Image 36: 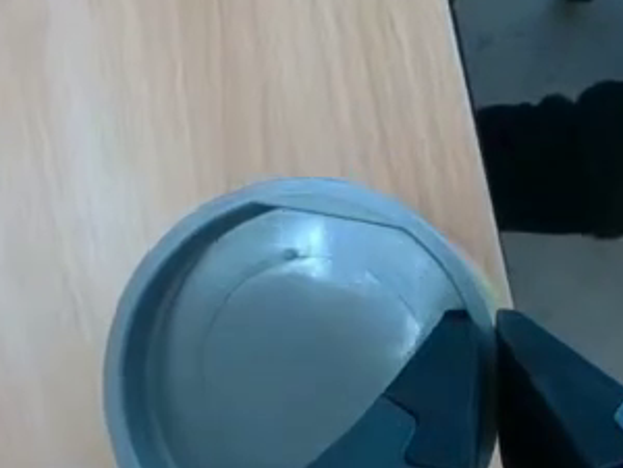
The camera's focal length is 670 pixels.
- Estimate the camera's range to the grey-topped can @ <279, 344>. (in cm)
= 11.4
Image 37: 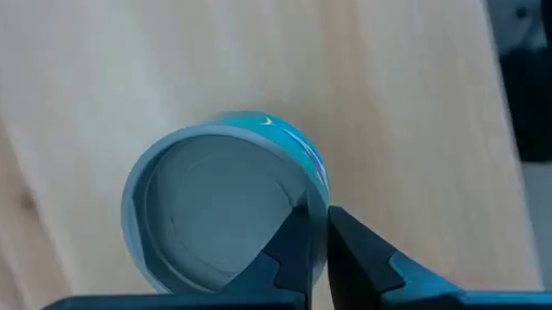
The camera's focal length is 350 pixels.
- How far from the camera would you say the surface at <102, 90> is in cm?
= 28.8
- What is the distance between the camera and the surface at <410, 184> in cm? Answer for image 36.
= 18.4
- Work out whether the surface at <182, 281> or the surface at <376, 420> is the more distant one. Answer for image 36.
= surface at <182, 281>
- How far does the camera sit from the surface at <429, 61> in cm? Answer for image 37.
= 13.7
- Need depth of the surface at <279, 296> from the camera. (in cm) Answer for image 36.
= 11.4
